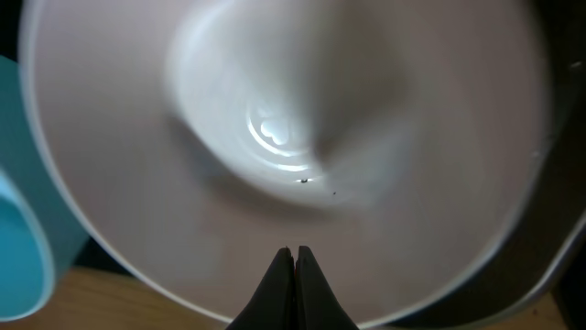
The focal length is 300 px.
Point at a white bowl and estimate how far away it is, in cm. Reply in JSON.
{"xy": [404, 79], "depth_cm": 10.0}
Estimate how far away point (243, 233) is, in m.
0.120
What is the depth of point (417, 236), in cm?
12.5
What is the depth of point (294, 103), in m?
0.110
